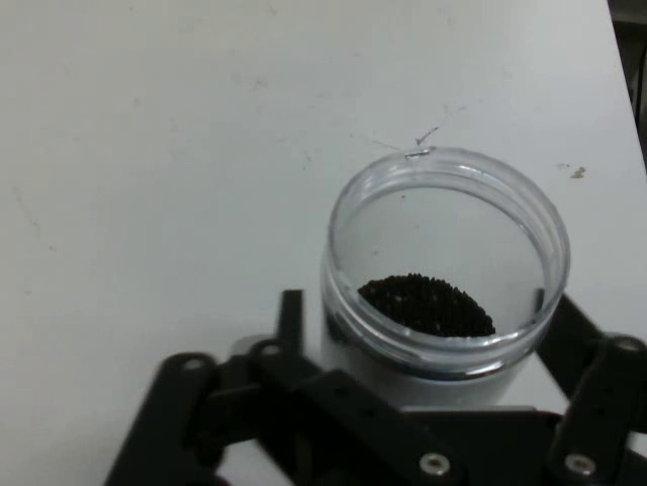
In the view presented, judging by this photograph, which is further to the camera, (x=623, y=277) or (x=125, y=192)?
(x=125, y=192)

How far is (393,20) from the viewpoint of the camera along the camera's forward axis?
0.484m

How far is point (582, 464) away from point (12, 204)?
1.240 ft

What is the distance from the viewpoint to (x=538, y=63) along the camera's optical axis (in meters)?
0.455

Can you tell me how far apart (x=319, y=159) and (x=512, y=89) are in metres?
0.151

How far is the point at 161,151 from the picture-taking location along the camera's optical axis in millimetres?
410

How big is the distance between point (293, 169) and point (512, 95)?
0.167m

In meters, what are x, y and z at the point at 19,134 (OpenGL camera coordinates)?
(-0.207, 0.073, -0.419)

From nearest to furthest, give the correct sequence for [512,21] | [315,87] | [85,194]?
[85,194] → [315,87] → [512,21]

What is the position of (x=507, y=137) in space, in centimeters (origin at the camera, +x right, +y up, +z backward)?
(12.4, 7.1, -41.4)

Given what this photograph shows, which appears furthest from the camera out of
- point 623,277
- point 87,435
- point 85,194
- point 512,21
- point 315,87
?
point 512,21

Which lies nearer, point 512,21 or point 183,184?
point 183,184

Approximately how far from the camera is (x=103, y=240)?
1.217ft

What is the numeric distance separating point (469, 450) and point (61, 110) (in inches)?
15.96

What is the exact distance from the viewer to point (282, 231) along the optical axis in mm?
374

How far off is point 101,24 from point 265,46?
132 mm

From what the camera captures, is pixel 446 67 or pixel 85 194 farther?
pixel 446 67

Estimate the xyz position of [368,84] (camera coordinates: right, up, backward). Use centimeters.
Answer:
(3.2, 11.4, -44.4)

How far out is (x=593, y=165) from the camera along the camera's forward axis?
1.310 ft

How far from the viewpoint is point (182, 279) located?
0.355 meters

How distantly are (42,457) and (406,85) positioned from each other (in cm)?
32.6

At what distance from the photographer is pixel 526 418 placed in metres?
0.116

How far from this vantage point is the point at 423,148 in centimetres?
41.0
